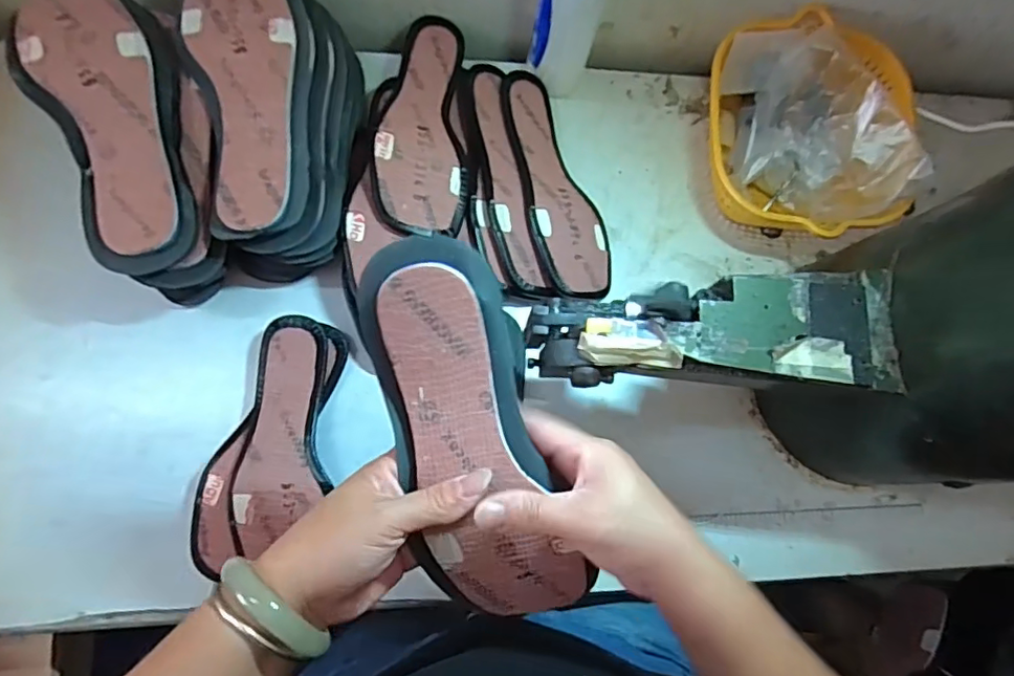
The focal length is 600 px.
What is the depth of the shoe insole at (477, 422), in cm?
33.7
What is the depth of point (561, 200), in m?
0.542
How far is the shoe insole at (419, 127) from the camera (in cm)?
52.4
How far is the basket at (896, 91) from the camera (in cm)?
56.9
